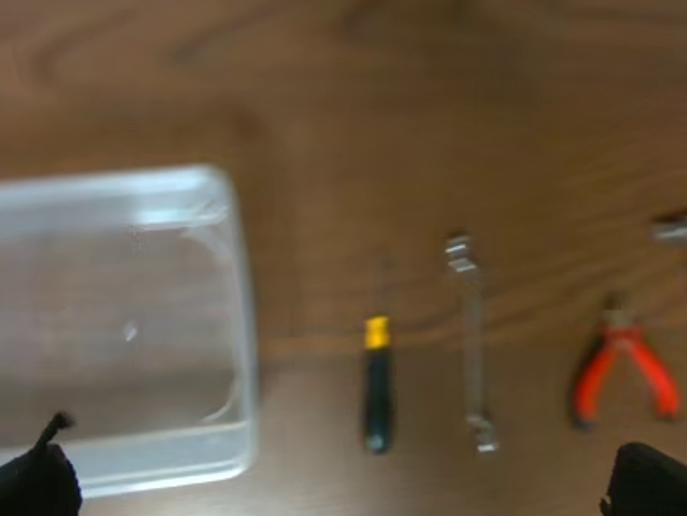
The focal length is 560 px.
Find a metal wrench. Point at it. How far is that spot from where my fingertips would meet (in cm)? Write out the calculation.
Where the fingertips would meet: pixel (336, 493), depth: about 9.5 cm
Metal wrench: pixel (468, 272), depth: about 43.8 cm
Ahead = object depth - fingertip depth = 43.8 - 9.5 = 34.3 cm
Right of the fingertips: about 10.2 cm
Down from the fingertips: about -4.6 cm
Total distance = sqrt(ahead^2 + right^2 + down^2) = sqrt(34.3^2 + 10.2^2 + (-4.6)^2) = 36.1 cm
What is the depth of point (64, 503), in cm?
9.3
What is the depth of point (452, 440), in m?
0.43
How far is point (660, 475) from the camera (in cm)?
8.3
